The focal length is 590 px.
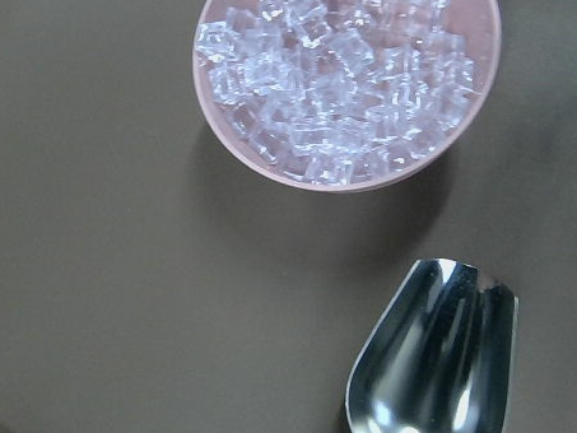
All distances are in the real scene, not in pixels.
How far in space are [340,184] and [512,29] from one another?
0.665 feet

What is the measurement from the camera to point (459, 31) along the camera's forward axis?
15.23 inches

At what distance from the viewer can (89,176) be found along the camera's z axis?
512 mm

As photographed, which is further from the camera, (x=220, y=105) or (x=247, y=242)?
(x=247, y=242)

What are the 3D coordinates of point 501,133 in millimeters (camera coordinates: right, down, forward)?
(159, -63, 434)

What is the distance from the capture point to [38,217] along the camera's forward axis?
1.690 ft

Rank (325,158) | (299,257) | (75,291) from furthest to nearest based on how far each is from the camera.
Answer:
(75,291) > (299,257) > (325,158)

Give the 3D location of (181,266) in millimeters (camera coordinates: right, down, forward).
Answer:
(-85, 40, 474)

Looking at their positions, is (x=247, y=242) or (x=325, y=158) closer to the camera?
(x=325, y=158)

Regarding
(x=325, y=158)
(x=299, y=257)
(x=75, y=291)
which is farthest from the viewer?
(x=75, y=291)

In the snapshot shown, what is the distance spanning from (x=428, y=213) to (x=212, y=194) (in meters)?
0.173

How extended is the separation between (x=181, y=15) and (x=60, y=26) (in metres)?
0.122

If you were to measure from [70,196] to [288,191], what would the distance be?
0.631 ft

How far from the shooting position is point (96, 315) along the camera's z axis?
48.3cm

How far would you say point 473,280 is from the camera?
1.334 ft

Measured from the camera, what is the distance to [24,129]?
21.18 inches

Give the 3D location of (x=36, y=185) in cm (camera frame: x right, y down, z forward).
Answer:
(-22.0, -2.8, 52.3)

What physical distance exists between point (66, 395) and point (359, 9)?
1.221 ft

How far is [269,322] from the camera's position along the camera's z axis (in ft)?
1.466

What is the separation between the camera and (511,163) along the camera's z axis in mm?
427

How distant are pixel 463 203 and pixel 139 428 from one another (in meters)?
0.295

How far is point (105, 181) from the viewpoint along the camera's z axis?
507 millimetres

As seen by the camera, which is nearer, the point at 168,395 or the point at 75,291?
the point at 168,395
